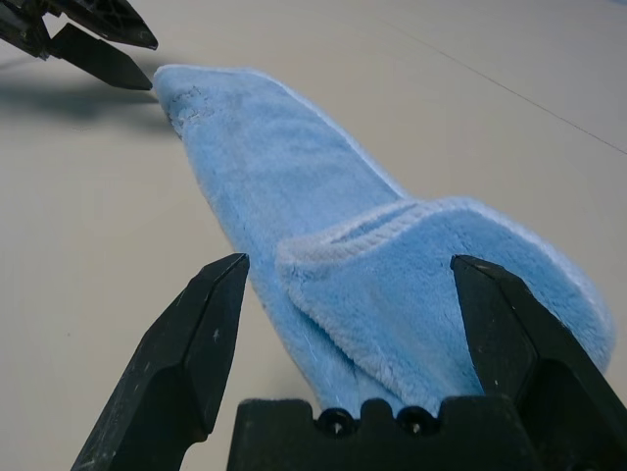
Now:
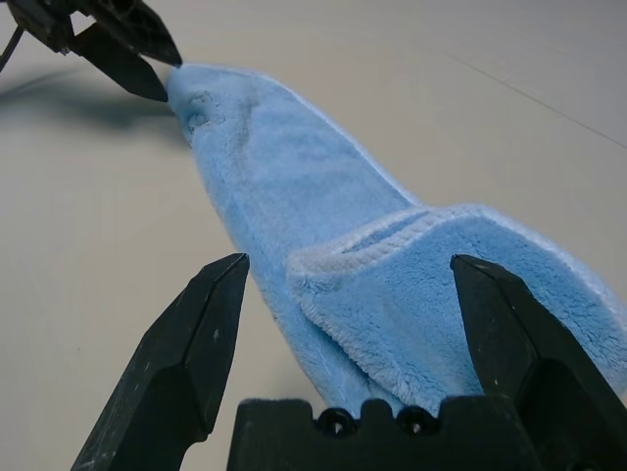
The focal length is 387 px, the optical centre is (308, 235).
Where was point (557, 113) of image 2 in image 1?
[546, 112]
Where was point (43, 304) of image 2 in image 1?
[32, 290]
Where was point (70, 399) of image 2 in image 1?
[58, 384]
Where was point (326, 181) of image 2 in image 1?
[317, 173]
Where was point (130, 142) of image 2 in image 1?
[122, 132]
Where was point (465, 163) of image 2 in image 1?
[455, 158]
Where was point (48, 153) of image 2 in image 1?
[38, 141]
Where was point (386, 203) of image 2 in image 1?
[376, 196]
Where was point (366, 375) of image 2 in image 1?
[352, 361]
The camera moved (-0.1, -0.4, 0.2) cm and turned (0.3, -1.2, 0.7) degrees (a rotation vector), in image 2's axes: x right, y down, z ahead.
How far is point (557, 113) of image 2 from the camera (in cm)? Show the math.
Same point in image 1: (546, 112)
Lens distortion: small
Corrected for the turn = (546, 112) rotated by (-0.3, 1.2, -0.7) degrees = (555, 110)
Shift in y = 110 − 113 = -3 px, too small to triangulate
Estimated depth ≈ 39.1 cm
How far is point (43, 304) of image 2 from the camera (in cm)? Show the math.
Same point in image 1: (32, 290)
Lens distortion: small
Corrected for the turn = (32, 290) rotated by (-0.3, 1.2, -0.7) degrees = (45, 295)
Shift in y = 295 − 304 = -9 px, too small to triangulate
Estimated depth ≈ 18.1 cm
